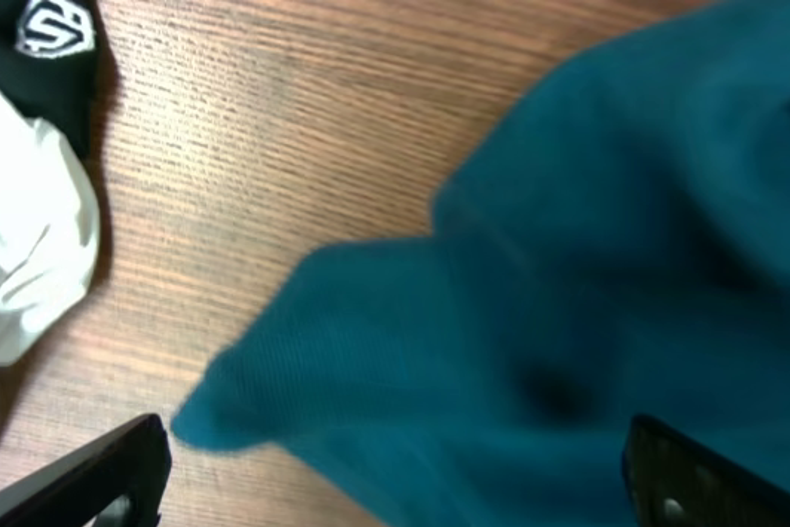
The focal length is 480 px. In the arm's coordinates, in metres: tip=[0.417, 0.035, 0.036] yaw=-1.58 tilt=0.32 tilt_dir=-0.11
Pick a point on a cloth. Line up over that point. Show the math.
Cloth: pixel (639, 273)
Going straight down, the gripper lands at: (392, 368)
Offset right in the picture ≈ 0.072 m
Offset up in the picture ≈ 0.027 m
Picture right, in the arm's axes = (cos(yaw), sin(yaw)) = (cos(-1.58), sin(-1.58)) = (-0.009, -1.000)
Picture up, in the arm's axes = (-sin(yaw), cos(yaw)) = (1.000, -0.009)
Move = offset right × picture right + offset up × picture up = 0.072 × (-0.009, -1.000) + 0.027 × (1.000, -0.009) = (0.026, -0.072) m
Goal = tip + move = (0.417, 0.035) + (0.026, -0.072) = (0.443, -0.037) m
Length of the move = √(0.026² + (-0.072)²) = 0.077 m
Lined up already (within 0.02 m)? 0.077 ≥ 0.02, so no
